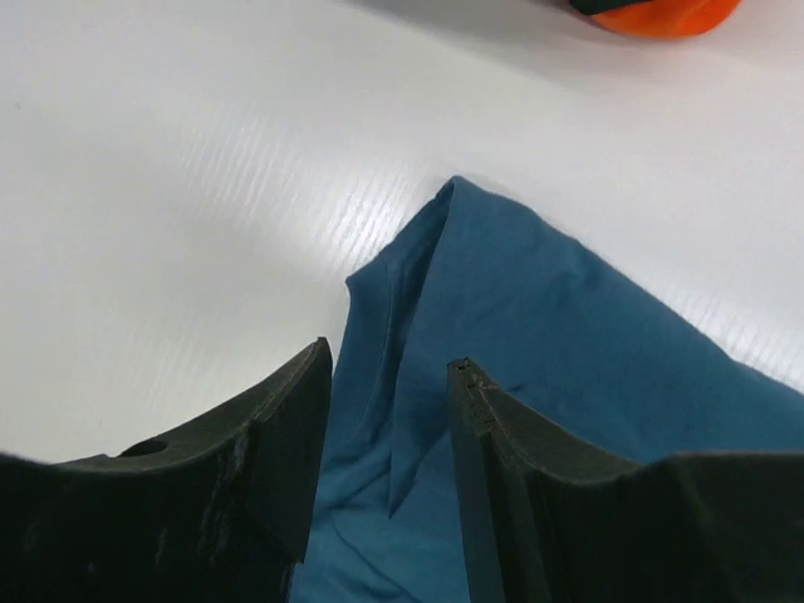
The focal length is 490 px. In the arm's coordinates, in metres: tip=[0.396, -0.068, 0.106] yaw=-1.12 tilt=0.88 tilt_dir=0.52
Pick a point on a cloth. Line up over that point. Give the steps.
Cloth: pixel (479, 282)
Where the gripper would land: (403, 350)
Gap right in the image ~ 0.032 m
Gap up in the image ~ 0.030 m
Image right, in the arm's axes = (cos(yaw), sin(yaw)) = (cos(-1.12), sin(-1.12)) = (0.436, -0.900)
Image up, in the arm's axes = (-sin(yaw), cos(yaw)) = (0.900, 0.436)
Move = gap right * image right + gap up * image up = 0.032 * (0.436, -0.900) + 0.030 * (0.900, 0.436) = (0.041, -0.016) m
New position = tip + move = (0.396, -0.068) + (0.041, -0.016) = (0.437, -0.084) m
Distance to move = sqrt(0.041**2 + (-0.016)**2) = 0.044 m
Lined up already (within 0.02 m)? 0.044 >= 0.02, so no
